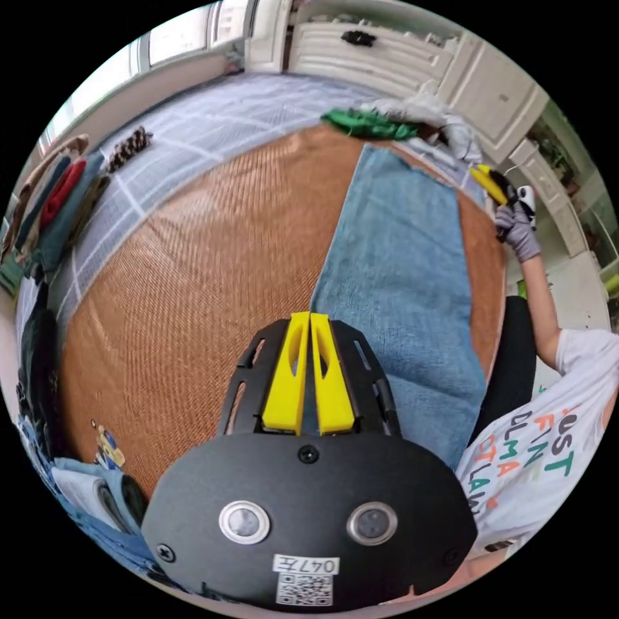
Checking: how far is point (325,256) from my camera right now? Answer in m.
Approximately 0.340 metres
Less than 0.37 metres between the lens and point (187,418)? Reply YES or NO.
YES
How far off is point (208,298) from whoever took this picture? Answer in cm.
Approximately 29.7 centimetres
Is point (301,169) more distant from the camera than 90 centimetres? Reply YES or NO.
NO
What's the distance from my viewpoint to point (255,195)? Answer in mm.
Approximately 370 millimetres
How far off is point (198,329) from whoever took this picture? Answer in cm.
Approximately 28.1 centimetres
